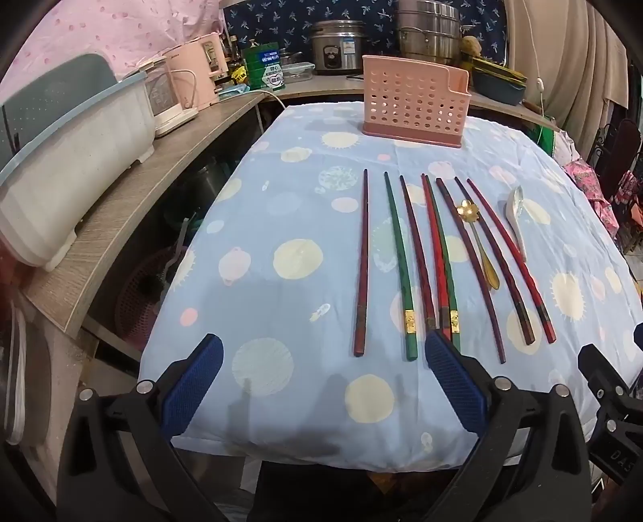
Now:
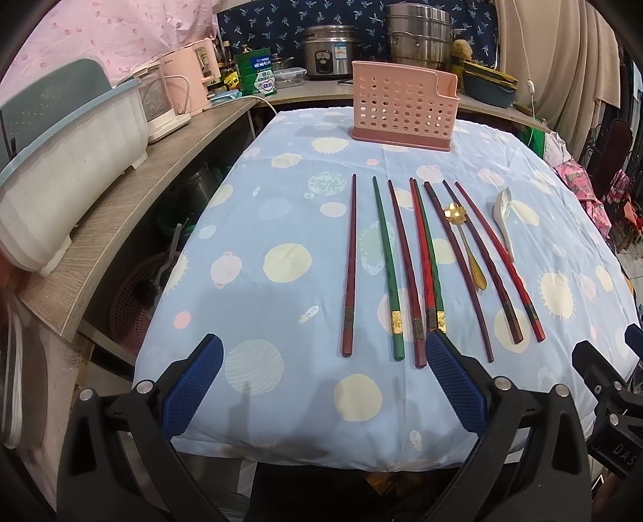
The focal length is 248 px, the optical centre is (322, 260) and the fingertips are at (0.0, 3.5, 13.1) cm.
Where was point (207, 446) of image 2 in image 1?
[209, 444]
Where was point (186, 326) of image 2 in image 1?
[192, 323]
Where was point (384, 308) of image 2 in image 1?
[397, 307]
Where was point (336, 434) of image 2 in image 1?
[343, 434]
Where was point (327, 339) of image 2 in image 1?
[339, 338]
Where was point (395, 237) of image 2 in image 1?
[408, 234]
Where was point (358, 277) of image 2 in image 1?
[370, 275]
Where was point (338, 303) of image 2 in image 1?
[350, 301]
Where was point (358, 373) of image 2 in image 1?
[370, 374]
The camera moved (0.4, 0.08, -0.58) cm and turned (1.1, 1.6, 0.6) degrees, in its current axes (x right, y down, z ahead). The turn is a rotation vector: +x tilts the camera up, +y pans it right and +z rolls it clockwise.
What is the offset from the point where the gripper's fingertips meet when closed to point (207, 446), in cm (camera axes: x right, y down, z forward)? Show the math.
Match in image 1: (209, 444)
Lens distortion: too large to triangulate
Depth by eye ≈ 14.1 cm
Right of the camera ≈ -9.2 cm
Down from the camera ≈ 15.0 cm
Offset = (right, down, depth) − fingertips = (-9.2, 15.0, 14.1) − (0.0, 3.5, 13.1) = (-9.2, 11.5, 1.0) cm
Between the fingers? no
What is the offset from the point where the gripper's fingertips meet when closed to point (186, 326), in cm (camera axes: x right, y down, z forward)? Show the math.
Match in image 1: (192, 323)
Lens distortion: too large to triangulate
Depth by eye ≈ 19.8 cm
Right of the camera ≈ -12.5 cm
Down from the camera ≈ 6.1 cm
Offset = (right, down, depth) − fingertips = (-12.5, 6.1, 19.8) − (0.0, 3.5, 13.1) = (-12.5, 2.6, 6.7) cm
Between the fingers? no
